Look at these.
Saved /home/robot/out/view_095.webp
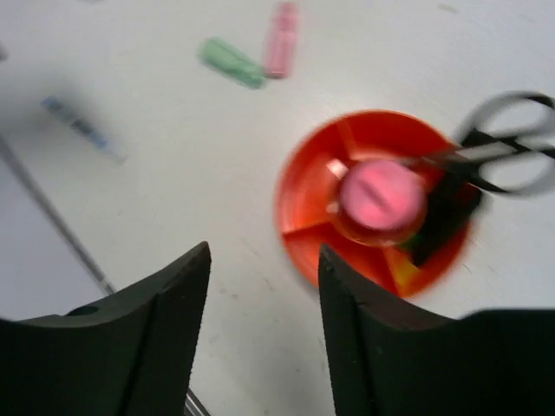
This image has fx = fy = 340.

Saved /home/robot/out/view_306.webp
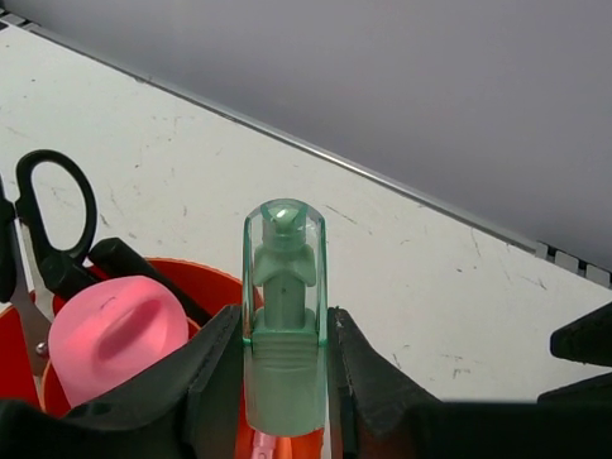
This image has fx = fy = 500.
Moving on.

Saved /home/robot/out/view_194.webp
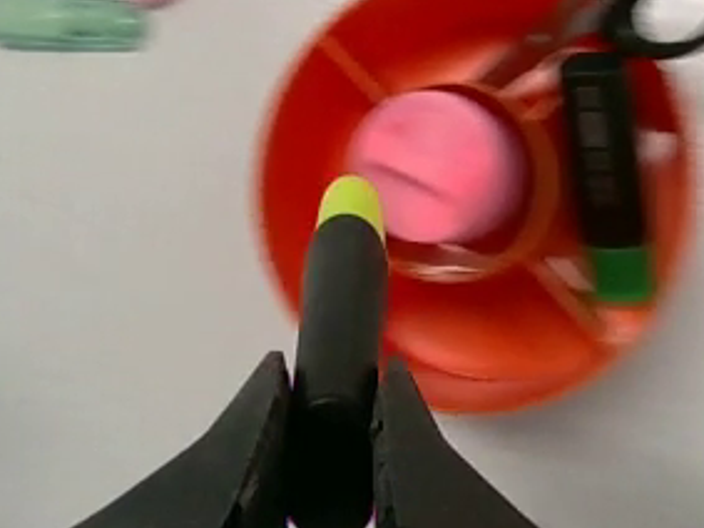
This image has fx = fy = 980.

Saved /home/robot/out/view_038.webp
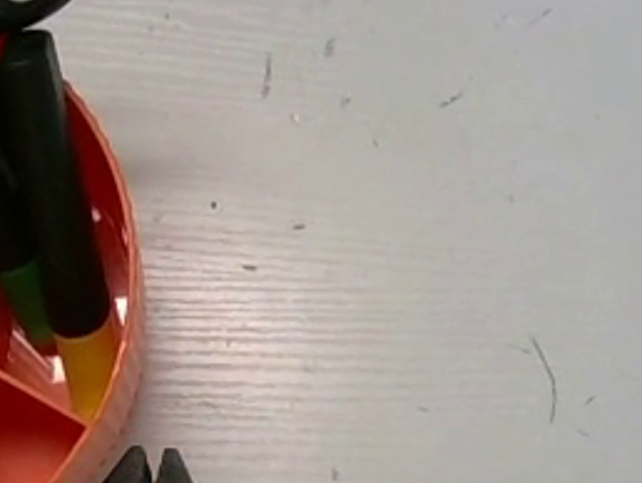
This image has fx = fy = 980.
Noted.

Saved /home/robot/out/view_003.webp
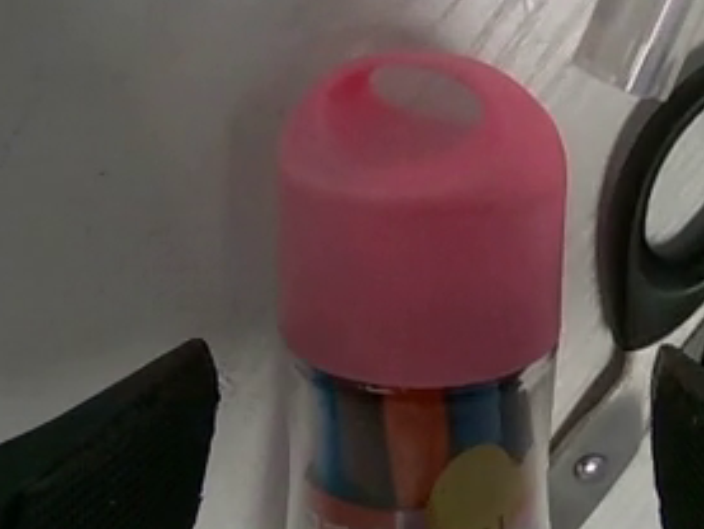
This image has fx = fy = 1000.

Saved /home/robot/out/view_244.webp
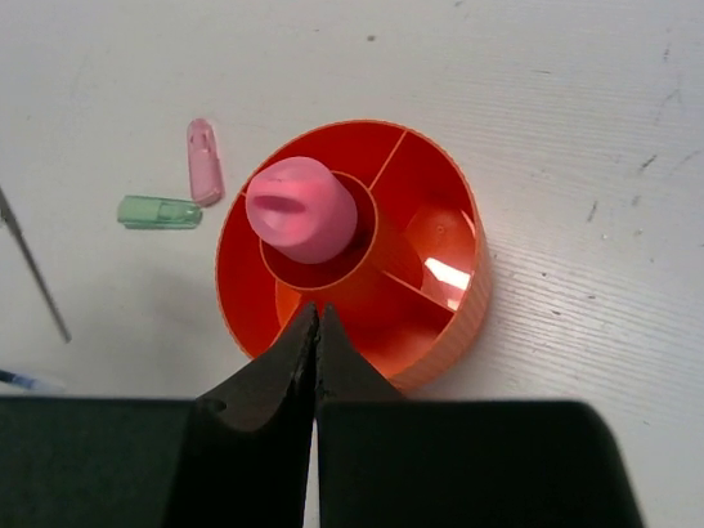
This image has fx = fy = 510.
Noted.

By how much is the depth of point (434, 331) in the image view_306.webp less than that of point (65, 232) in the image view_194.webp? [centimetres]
12.4 cm.
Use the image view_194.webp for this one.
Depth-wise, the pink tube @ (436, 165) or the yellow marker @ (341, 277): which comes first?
The yellow marker.
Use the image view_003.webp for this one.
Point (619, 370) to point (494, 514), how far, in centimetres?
5.1 cm.
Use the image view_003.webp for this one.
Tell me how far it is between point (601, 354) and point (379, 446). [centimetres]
6.1 cm.
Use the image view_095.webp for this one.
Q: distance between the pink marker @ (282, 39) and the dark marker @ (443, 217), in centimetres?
27.4 cm.
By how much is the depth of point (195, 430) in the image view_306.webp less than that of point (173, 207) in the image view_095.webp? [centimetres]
31.8 cm.
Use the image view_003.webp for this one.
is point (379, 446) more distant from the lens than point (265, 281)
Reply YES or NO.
NO.
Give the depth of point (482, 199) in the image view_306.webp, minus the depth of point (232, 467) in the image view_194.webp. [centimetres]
38.5 cm.
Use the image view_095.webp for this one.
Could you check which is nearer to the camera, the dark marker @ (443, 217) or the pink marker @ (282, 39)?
The dark marker.
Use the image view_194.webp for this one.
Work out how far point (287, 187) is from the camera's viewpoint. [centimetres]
36.6 cm.
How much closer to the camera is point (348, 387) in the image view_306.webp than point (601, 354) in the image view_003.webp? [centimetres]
10.0 cm.
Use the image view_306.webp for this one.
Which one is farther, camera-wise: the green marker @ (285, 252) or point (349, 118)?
Point (349, 118).
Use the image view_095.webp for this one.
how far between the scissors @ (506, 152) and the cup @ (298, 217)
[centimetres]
16.2 cm.
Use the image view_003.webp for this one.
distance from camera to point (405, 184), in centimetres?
12.7 cm.
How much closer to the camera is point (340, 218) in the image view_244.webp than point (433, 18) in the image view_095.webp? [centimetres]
14.1 cm.
